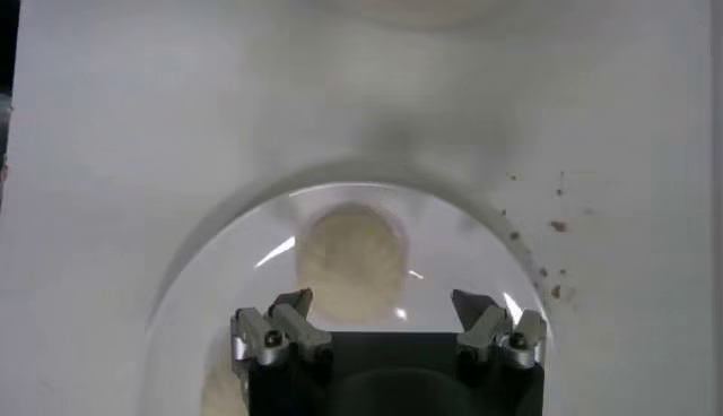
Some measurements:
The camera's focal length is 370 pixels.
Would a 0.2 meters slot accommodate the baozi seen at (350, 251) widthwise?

Yes

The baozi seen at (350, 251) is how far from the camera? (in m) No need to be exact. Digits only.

0.28

